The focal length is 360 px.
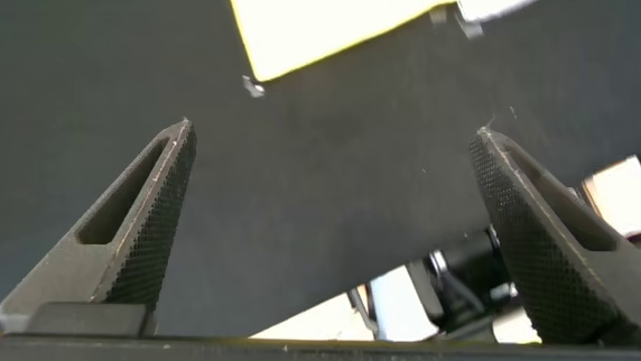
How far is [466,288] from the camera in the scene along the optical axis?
366mm

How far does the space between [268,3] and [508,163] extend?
340 millimetres

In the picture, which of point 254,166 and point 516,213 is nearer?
point 516,213

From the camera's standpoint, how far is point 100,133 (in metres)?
0.367

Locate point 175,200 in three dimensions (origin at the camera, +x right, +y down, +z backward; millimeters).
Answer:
(-42, 6, -102)

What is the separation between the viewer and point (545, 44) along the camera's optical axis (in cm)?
37.8

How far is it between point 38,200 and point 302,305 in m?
0.298

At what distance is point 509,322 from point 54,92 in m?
0.509

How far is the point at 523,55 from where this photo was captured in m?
0.377

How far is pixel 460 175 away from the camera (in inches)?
14.67

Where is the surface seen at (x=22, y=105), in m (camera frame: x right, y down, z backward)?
(-0.322, -0.081, -0.368)

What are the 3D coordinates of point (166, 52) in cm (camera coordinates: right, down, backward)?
(-16.4, -13.7, -37.2)

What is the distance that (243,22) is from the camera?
37.2 cm

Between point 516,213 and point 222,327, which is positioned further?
point 222,327

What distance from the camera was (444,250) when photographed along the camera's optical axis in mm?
370

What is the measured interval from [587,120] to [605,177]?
61 millimetres

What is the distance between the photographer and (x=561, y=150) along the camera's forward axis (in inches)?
14.77

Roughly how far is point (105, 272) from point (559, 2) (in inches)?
18.43

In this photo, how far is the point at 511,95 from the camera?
37.6cm

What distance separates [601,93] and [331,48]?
0.906 ft
